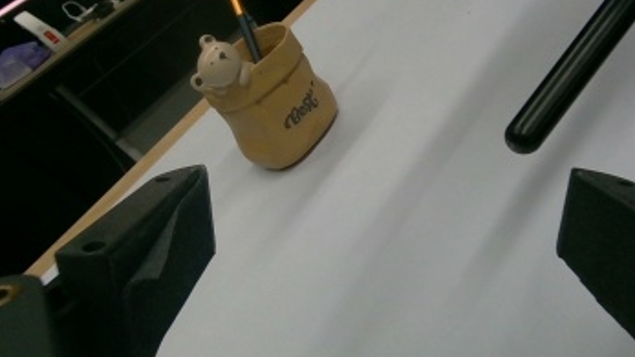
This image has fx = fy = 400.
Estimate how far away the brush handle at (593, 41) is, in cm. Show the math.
Physical span ≈ 1.1 cm
Opposite edges: (580, 31), (608, 52)
Span in pixels = √((608 - 580)² + (52 - 31)²) = 35 px
Distance = focal length × physical span / span in pixels = 400 × 1.1 / 35 = 12.6 cm
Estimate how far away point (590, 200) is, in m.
0.087
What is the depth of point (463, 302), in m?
0.170
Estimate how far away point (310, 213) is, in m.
0.254
